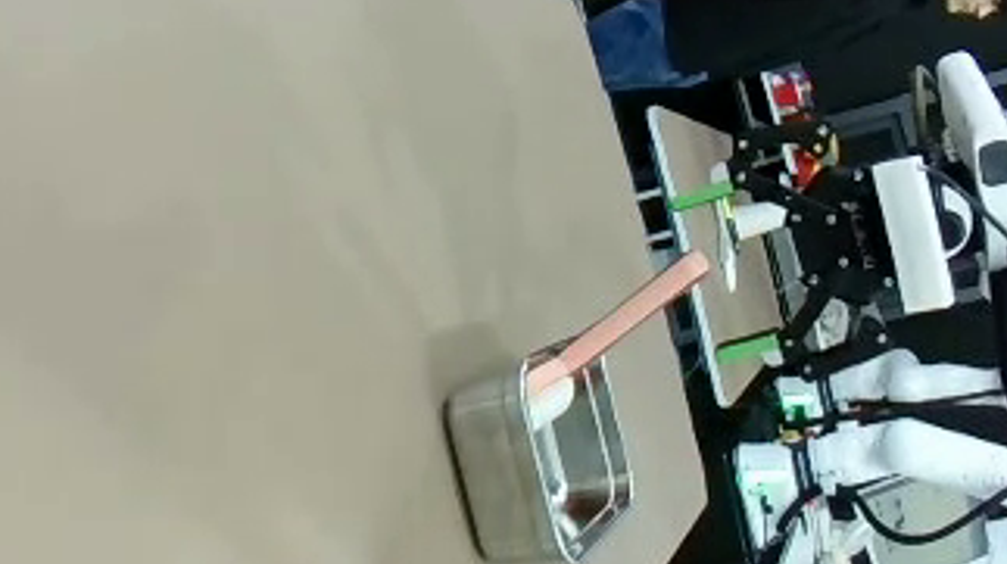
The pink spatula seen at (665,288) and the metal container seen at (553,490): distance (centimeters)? 14.0
